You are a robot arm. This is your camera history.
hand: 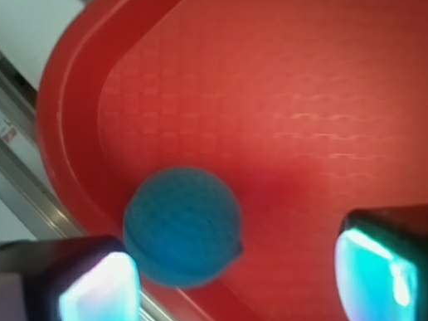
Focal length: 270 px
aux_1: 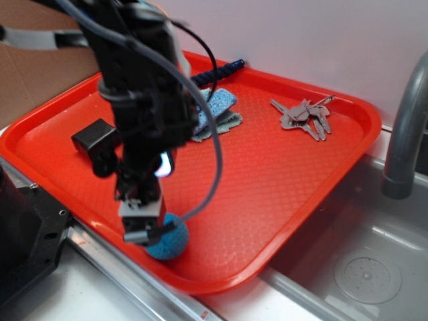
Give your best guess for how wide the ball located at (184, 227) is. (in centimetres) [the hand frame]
I'd estimate 3.6 centimeters.
